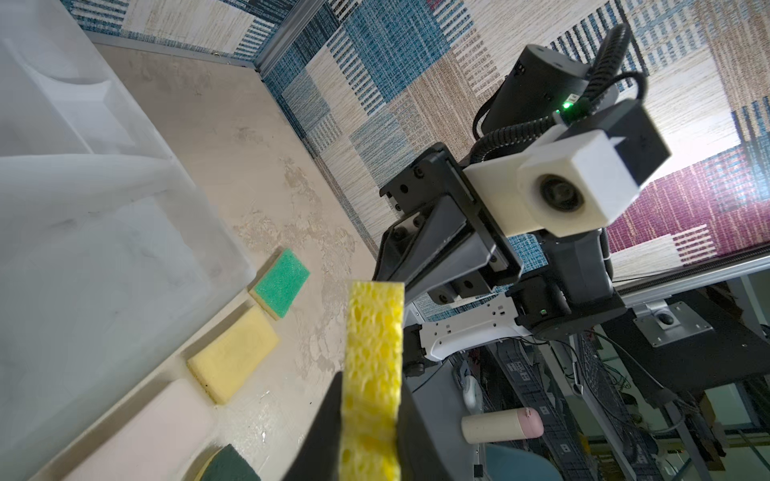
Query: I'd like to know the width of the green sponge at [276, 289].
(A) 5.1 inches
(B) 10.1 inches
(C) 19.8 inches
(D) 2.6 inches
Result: D
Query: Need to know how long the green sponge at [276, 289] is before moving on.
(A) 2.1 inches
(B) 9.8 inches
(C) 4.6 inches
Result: C
